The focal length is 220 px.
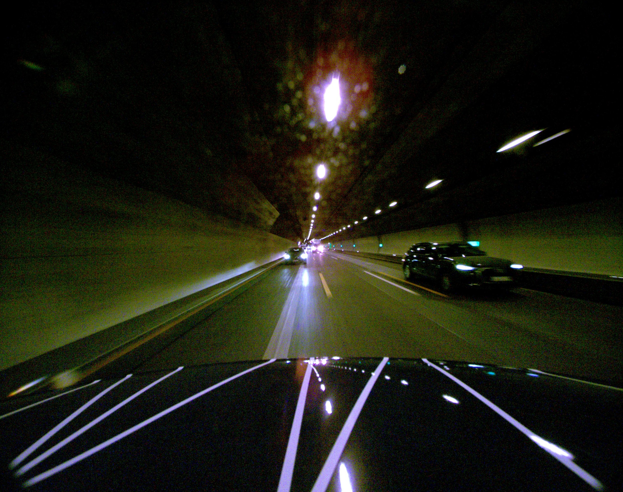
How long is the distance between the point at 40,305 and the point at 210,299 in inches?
148

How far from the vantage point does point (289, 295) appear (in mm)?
7596

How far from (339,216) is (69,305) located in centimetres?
2635

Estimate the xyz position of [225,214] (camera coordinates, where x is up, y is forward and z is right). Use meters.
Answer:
(1.58, 10.25, -4.08)

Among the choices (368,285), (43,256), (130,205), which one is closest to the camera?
(43,256)

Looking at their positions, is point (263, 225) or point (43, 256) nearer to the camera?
point (43, 256)

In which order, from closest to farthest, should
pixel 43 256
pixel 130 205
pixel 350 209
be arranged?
pixel 43 256, pixel 130 205, pixel 350 209

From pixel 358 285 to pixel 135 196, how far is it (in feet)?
24.8

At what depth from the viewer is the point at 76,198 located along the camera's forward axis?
3866 mm

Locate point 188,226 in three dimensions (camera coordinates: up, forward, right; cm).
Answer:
(74, 748, -426)

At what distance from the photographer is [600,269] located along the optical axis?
8.65m

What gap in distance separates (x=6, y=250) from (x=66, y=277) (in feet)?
2.75

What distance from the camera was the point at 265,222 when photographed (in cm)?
1858

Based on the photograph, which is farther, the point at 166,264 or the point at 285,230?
the point at 285,230

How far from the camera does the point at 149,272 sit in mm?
5597

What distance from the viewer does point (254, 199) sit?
1304cm

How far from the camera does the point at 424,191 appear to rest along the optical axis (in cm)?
1452

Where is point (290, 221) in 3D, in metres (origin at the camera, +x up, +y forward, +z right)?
(3.64, 29.55, -2.97)

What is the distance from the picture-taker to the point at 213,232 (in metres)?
9.48

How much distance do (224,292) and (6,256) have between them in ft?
17.3

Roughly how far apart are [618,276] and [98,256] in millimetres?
16024

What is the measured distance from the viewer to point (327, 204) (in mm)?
18991

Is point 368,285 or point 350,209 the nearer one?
point 368,285
